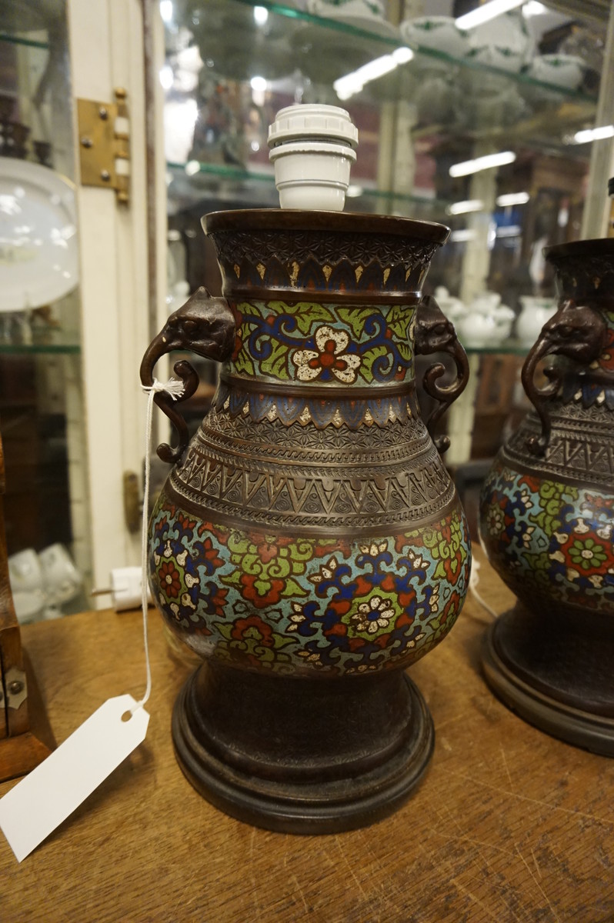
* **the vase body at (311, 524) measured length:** 293 millimeters
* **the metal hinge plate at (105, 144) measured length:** 68 millimeters
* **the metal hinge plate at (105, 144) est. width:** 35 millimeters
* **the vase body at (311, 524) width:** 148 millimeters
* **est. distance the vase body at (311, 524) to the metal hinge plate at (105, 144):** 338 millimeters
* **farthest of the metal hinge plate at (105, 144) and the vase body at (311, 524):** The metal hinge plate
